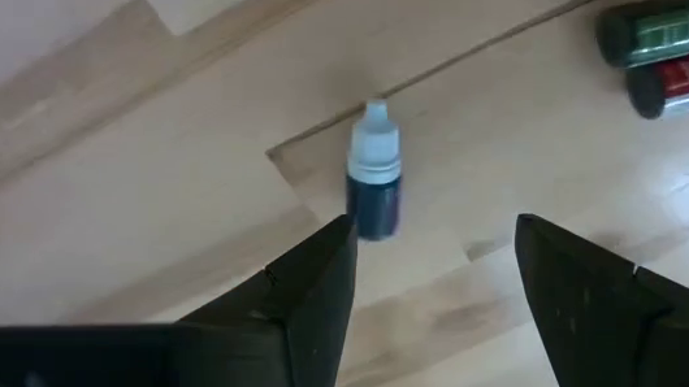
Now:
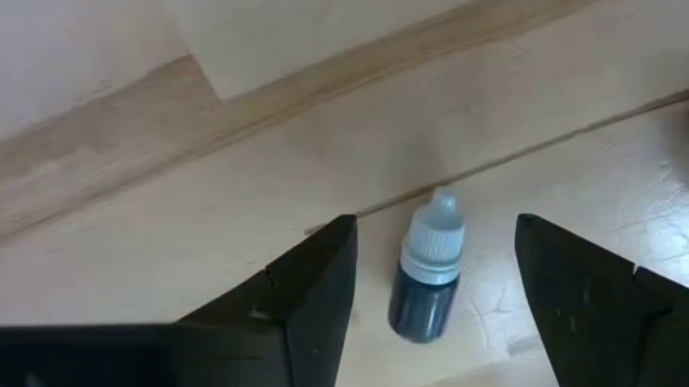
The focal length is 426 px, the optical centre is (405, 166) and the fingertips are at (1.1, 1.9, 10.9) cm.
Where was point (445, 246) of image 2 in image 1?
[383, 147]
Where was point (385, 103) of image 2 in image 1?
[314, 29]
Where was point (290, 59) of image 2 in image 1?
out of view
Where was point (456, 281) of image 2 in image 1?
[400, 179]
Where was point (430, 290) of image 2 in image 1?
[377, 190]
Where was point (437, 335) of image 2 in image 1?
[390, 233]
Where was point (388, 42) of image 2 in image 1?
out of view
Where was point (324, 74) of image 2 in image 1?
[258, 6]
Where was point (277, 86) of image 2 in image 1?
[221, 19]
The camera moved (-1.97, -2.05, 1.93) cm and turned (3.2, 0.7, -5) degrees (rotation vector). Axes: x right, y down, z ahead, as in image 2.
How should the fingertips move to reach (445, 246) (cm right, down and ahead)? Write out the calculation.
Same point in image 1: (383, 147)
Lens distortion: small
Without the rotation = (383, 147) rotated by (-3.2, -0.7, 5) degrees = (379, 169)
Disparity in y = 169 - 246 = -77 px
Pixels from centre = 169 - 166 = 3 px
Depth = (focal length * move down - pixels from centre * move ahead) / disparity = (426 * (-2.05) - 3 * 1.93) / (-77) = (-873.3 - 5.79) / (-77) = -879.09 / (-77) = 11.4 cm
Right of the camera = (x - centre x) * depth / focal length = (445 - 405) * 11.4 / 426 = 1.1 cm
Down from the camera = (y - centre y) * depth / focal length = (246 - 166) * 11.4 / 426 = 2.1 cm
Offset = (right, down, depth) - fingertips = (1.1, 2.1, 11.4) - (1.1, 1.9, 10.9) = (0.0, 0.2, 0.5) cm
Between the fingers? yes
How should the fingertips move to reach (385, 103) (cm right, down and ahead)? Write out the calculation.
Same point in image 1: (314, 29)
Lens distortion: small
Without the rotation = (314, 29) rotated by (-3.2, -0.7, 5) degrees = (321, 47)
Disparity in x = 321 - 385 = -64 px
Pixels from centre = 321 - 405 = -84 px
Depth = (focal length * move right - pixels from centre * move ahead) / disparity = (426 * (-1.97) - (-84) * 1.93) / (-64) = (-839.22 - (-162.12)) / (-64) = -677.1 / (-64) = 10.6 cm
Right of the camera = (x - centre x) * depth / focal length = (385 - 405) * 10.6 / 426 = -0.5 cm
Down from the camera = (y - centre y) * depth / focal length = (103 - 166) * 10.6 / 426 = -1.6 cm
Offset = (right, down, depth) - fingertips = (-0.5, -1.6, 10.6) - (1.1, 1.9, 10.9) = (-1.6, -3.5, -0.3) cm
Between the fingers? no
